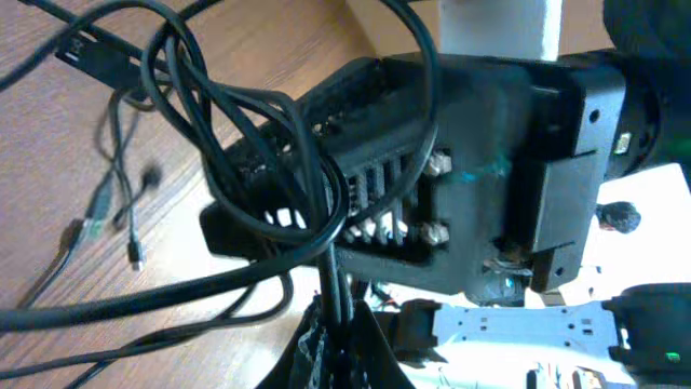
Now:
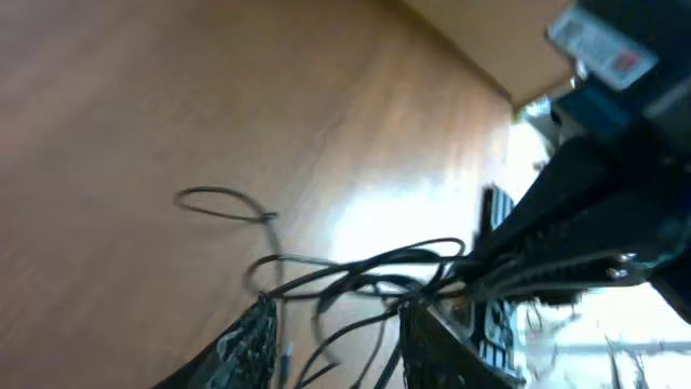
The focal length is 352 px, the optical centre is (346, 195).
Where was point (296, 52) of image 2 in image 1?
[220, 24]
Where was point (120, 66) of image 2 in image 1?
out of view
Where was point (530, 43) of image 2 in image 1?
hidden
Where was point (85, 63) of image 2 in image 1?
out of view
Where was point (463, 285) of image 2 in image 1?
moved
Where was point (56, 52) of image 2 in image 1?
out of view
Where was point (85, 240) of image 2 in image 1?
out of view
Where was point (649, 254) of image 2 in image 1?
moved
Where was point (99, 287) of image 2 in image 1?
out of view
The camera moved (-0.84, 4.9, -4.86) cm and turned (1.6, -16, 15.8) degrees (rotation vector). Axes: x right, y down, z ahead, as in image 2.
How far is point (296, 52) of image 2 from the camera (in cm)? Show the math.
Match in image 1: (220, 24)
Lens distortion: small
Without the rotation = (220, 24) rotated by (-1.6, 16, -15.8) degrees = (287, 72)
Parallax in y = 72 − 52 = 20 px
Pixels from centre = 72 − 195 = -123 px
Depth = (focal length × move down − pixels from centre × move ahead) ÷ parallax = (352 × 4.9 − (-123) × (-4.86)) ÷ 20 = (1724.8 − 597.78) ÷ 20 = 1127.02 ÷ 20 = 56.4 cm
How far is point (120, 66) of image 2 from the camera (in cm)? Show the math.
Match in image 1: out of view, so can't triangulate
Depth ≈ 41.6 cm
